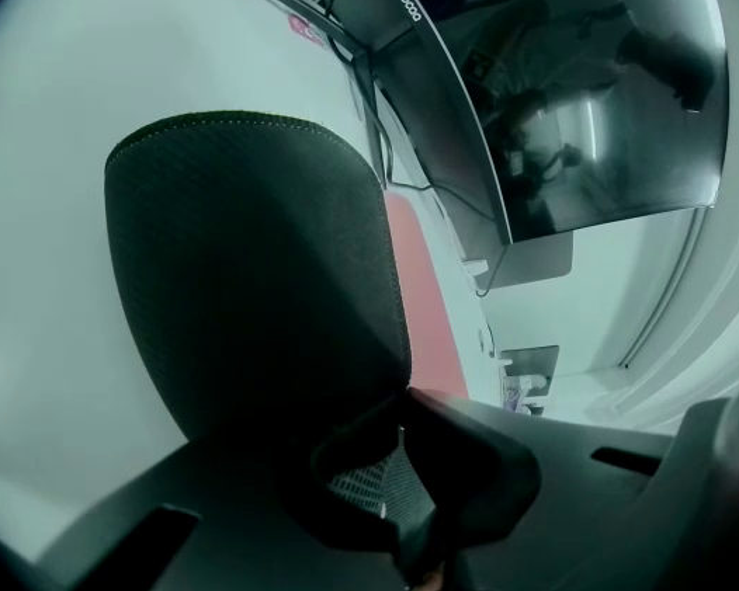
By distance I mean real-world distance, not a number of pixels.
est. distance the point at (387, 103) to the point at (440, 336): 38.7cm
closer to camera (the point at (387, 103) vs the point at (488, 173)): the point at (488, 173)
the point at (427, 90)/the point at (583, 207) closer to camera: the point at (583, 207)
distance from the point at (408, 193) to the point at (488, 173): 12.1cm
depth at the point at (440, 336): 28.8cm
